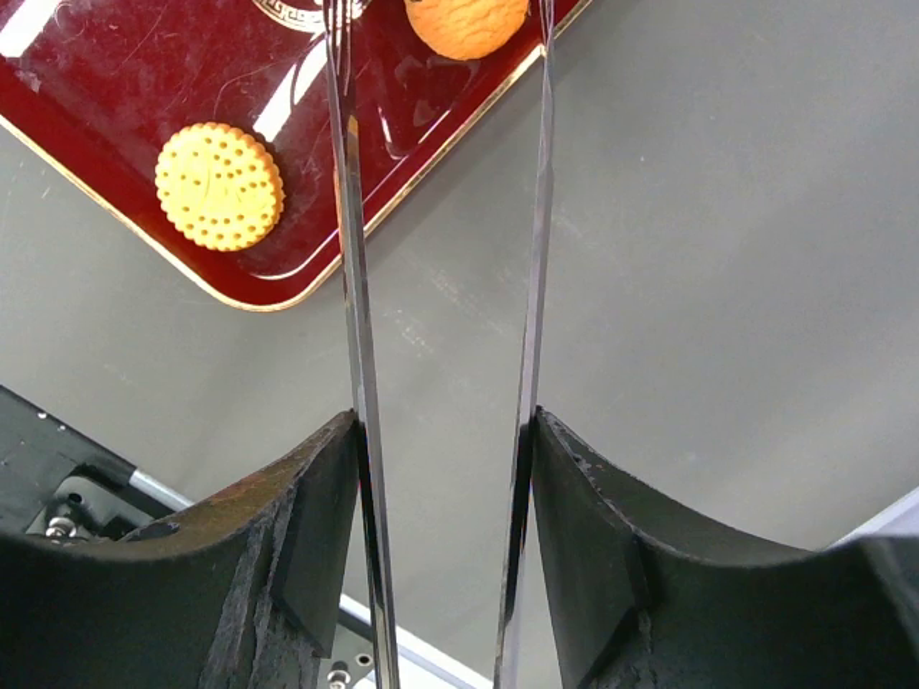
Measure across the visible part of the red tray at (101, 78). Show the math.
Real span ≈ 10.3 cm
Opposite edges: (43, 155), (330, 155)
Span in the image = 330 - 43 = 287 px
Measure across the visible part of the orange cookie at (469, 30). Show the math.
Real span ≈ 3.7 cm
Opposite edges: (414, 30), (517, 30)
Span in the image = 517 - 414 = 103 px
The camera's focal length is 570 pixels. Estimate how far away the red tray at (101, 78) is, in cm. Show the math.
Depth = focal length × real span / span in the image = 570 × 10.3 / 287 = 20.5 cm
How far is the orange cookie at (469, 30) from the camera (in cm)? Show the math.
Depth = focal length × real span / span in the image = 570 × 3.7 / 103 = 20.5 cm
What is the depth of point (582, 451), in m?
0.114
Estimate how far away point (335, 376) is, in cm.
26.5
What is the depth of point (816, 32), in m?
0.209
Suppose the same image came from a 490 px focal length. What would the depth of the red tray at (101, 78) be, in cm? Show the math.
Depth = focal length × real span / span in the image = 490 × 10.3 / 287 = 17.6 cm
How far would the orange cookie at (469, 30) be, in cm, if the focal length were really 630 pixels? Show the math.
Depth = focal length × real span / span in the image = 630 × 3.7 / 103 = 22.6 cm
